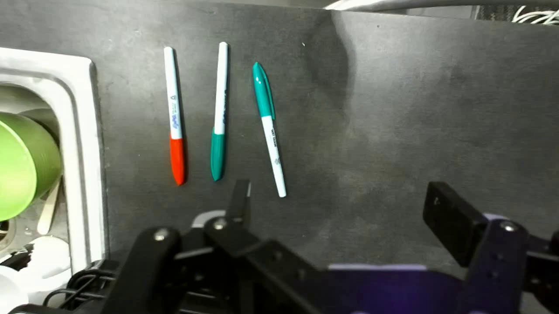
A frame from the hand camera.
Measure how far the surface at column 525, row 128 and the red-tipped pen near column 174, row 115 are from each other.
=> roughly 14.4 in
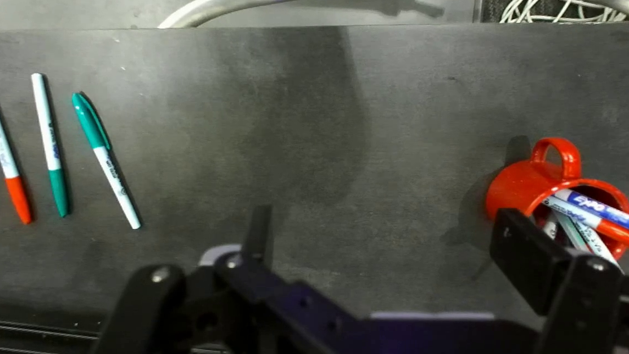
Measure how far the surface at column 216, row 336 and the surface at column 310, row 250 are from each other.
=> roughly 12.2 in
